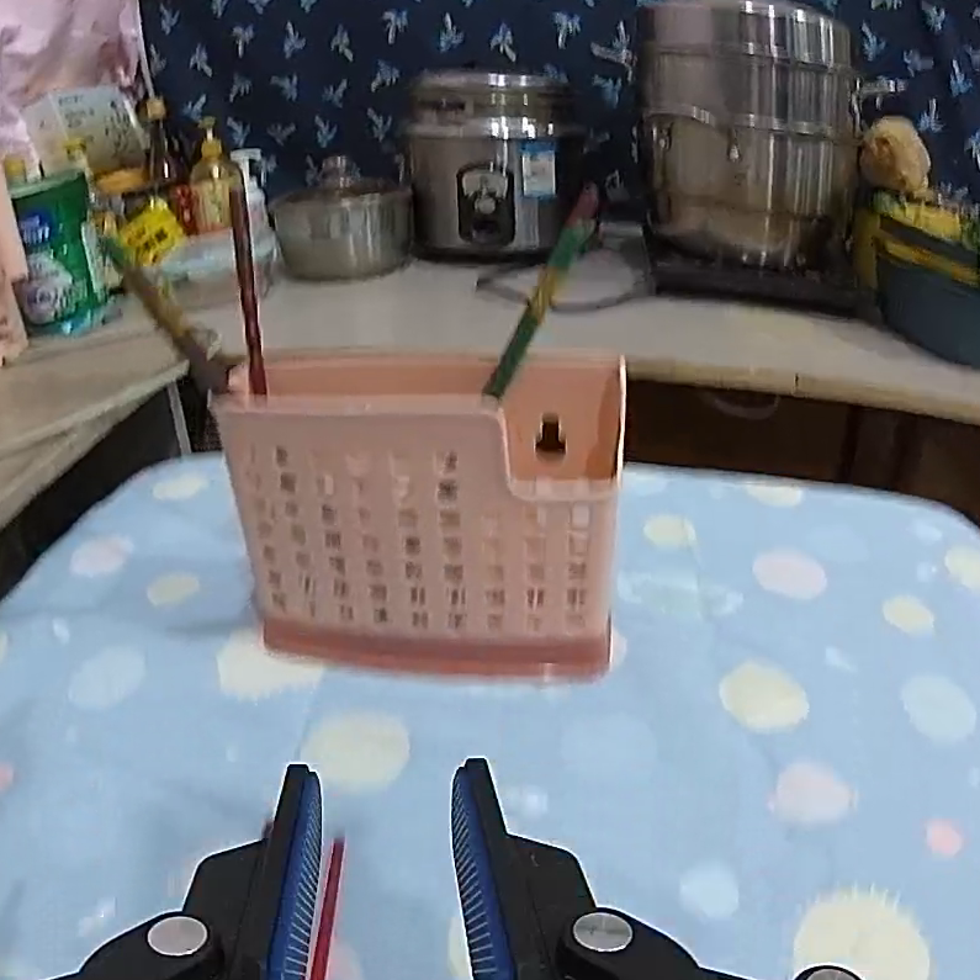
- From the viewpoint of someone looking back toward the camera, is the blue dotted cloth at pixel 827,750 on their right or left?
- left
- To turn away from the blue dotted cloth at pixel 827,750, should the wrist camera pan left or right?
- left
